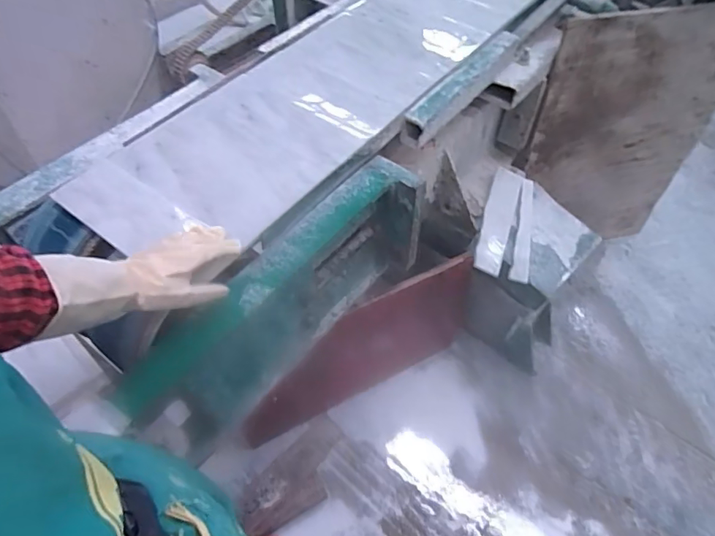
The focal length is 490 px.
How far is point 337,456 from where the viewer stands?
1.207 metres

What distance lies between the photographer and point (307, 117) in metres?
0.834

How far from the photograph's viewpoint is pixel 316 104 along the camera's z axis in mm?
856

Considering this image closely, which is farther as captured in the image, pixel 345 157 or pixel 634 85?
pixel 634 85

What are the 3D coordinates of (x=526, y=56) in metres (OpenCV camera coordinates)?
(0.363, -0.453, 1.053)

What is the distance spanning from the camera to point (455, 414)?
1269 mm

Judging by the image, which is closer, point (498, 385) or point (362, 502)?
point (362, 502)

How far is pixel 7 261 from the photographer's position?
40.6 centimetres

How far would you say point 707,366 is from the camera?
135.1 cm

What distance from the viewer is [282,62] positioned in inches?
36.48

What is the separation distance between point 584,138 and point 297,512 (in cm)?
115.2

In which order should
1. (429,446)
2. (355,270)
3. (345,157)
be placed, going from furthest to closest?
(429,446)
(355,270)
(345,157)

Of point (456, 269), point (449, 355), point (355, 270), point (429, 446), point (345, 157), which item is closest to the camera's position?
point (345, 157)

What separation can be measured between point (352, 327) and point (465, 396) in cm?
39.9

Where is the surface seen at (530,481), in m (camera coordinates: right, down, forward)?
(0.417, 0.516, 1.186)

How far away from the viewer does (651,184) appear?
4.771 ft

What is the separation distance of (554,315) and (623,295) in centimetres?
24.3

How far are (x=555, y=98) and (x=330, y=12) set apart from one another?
21.45 inches

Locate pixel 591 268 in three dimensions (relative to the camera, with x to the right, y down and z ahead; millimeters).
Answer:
(740, 1, 1553)

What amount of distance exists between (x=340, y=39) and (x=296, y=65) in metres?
0.125

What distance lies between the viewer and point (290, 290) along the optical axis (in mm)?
711

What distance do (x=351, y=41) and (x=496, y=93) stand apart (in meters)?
0.322
